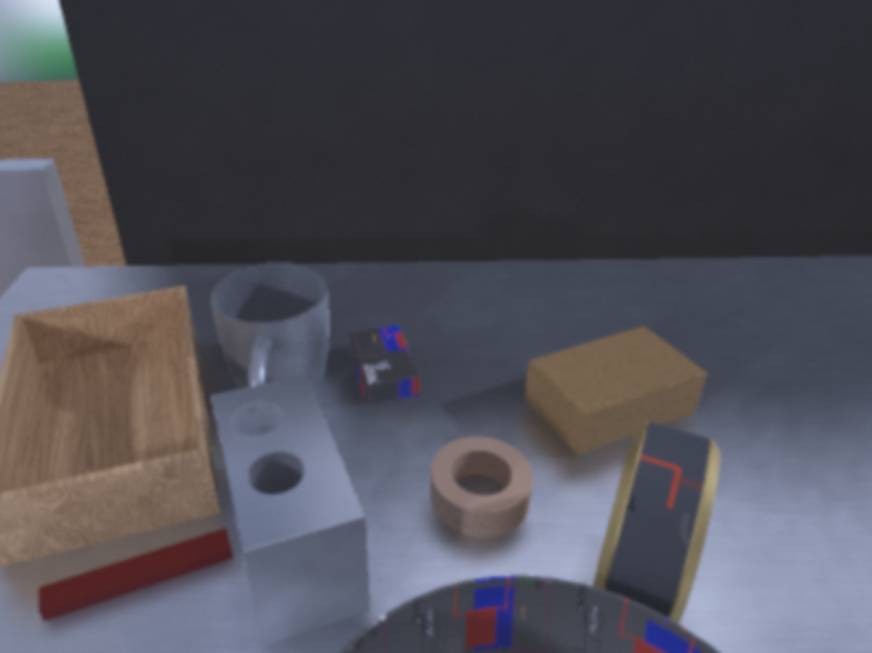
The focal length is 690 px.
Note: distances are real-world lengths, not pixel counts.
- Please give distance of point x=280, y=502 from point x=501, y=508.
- 118 mm
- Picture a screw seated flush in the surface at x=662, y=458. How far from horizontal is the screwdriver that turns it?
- 84°
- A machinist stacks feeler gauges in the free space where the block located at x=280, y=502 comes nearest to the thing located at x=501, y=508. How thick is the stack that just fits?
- 51 mm
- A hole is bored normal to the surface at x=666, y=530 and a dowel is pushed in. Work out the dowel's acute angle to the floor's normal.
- 46°
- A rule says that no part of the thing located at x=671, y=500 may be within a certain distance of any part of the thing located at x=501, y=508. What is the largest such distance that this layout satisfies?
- 41 mm
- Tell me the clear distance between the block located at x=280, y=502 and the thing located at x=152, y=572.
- 5 mm
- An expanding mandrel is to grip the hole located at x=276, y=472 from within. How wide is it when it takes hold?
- 25 mm
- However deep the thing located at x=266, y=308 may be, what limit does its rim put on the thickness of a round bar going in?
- 69 mm
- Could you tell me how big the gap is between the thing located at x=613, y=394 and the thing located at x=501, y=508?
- 39 mm
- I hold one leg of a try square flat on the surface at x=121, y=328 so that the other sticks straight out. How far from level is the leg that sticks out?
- 0°
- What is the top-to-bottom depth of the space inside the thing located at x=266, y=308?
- 61 mm
